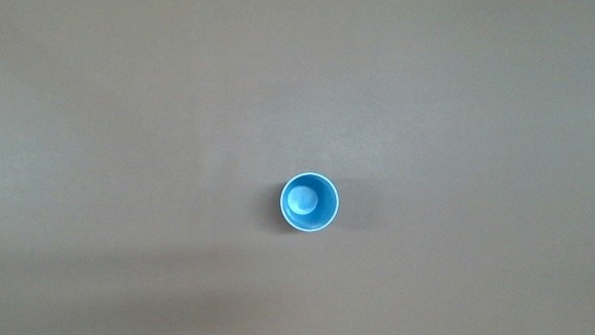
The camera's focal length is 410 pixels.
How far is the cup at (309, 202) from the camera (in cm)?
59.1
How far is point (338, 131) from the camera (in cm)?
64.1
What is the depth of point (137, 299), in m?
0.672
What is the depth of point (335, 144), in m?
0.643
